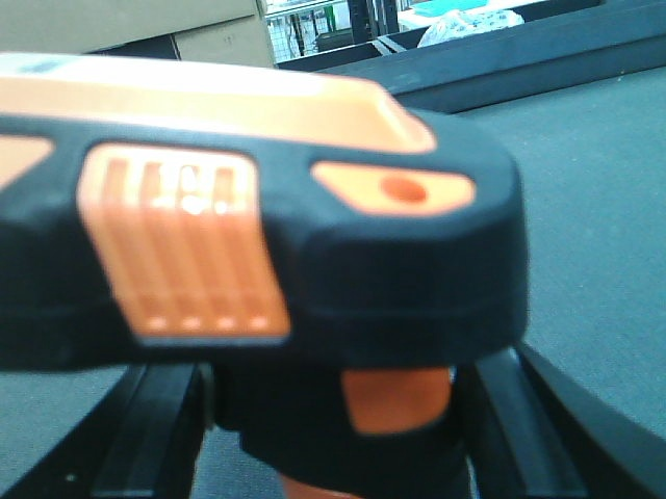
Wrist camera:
1. Distance from camera to the surface at 528,452 minus distance to the surface at 211,212: what is it, in mm?
roughly 21mm
2. what is distance of the surface at 526,355 to the camera
(Unit: mm)
roughly 89mm
3. The surface at 509,435 — depth, in mm?
roughly 77mm
4. Identify the one closer to the camera: the surface at 146,376 or the surface at 354,176.
the surface at 354,176
5. The surface at 319,84 — depth, in mm?
roughly 72mm
6. Between the surface at 528,452 and the surface at 354,176, how far is it, in mm?
roughly 49mm
